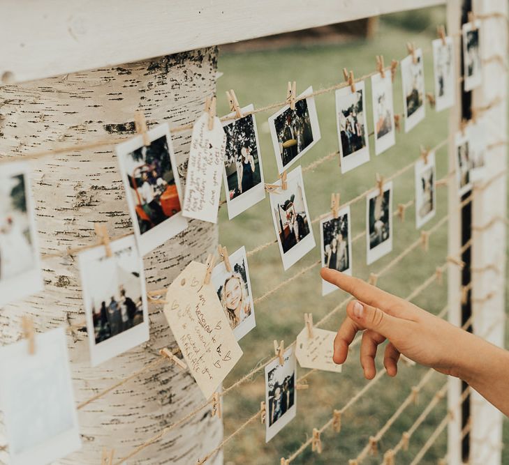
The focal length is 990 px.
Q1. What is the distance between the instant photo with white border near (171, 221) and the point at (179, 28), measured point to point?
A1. Around 15.4 cm

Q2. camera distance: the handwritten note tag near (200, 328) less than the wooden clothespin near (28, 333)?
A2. No

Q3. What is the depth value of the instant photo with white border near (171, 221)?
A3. Around 80.1 cm

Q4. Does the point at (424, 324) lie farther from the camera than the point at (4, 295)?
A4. Yes

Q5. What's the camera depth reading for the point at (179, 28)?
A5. Around 78.9 cm

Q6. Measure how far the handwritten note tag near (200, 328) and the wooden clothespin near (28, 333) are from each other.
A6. Around 19.5 cm

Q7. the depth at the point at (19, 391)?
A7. Around 68.4 cm

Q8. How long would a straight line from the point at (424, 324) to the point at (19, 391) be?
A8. Around 35.9 cm

